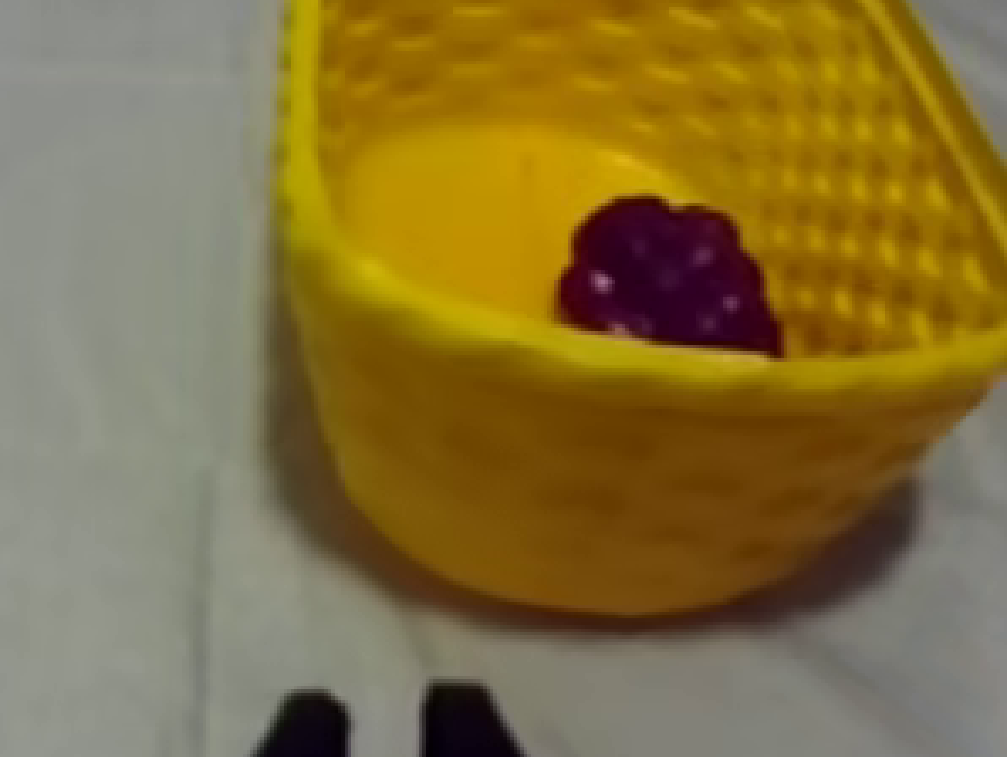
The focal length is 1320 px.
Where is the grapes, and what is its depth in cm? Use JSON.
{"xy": [674, 275], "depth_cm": 33.4}
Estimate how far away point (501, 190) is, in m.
0.420
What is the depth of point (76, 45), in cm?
44.4
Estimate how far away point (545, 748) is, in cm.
29.8
